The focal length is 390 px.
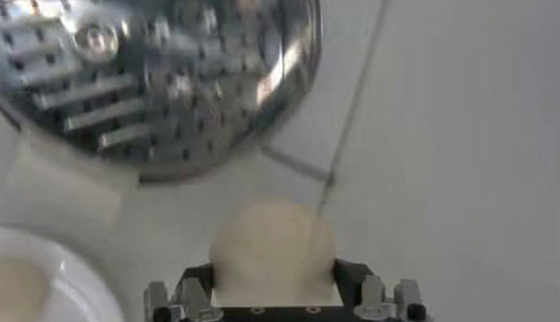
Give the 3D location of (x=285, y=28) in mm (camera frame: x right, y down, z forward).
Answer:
(4, -129, 388)

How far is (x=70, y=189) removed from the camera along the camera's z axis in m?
0.272

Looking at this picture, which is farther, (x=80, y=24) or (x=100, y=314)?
(x=100, y=314)

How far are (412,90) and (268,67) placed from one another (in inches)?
15.47

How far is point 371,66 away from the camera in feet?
2.175

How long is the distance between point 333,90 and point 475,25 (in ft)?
1.239

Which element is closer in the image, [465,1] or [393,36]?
[393,36]

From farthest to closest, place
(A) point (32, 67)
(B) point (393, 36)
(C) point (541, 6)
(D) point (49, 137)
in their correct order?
(C) point (541, 6) > (B) point (393, 36) > (A) point (32, 67) > (D) point (49, 137)

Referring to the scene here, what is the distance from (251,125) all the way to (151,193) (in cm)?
19.2

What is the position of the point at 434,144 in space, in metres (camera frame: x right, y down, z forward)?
(0.272, -0.028, 0.701)

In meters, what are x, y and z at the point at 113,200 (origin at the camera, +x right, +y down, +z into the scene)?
(-0.126, 0.030, 0.283)

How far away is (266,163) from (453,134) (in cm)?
38.1

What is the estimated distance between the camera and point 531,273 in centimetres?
74.9

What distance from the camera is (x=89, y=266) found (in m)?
0.419

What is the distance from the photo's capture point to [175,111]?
0.363 metres

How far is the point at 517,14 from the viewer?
33.80 inches

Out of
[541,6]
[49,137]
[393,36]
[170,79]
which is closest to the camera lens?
[49,137]

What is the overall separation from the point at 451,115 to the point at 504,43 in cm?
23.2

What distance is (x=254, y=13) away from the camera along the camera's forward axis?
0.399m

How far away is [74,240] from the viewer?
0.435m

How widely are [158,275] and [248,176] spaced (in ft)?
0.587

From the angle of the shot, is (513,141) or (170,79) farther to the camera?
(513,141)

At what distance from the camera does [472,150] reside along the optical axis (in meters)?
0.740
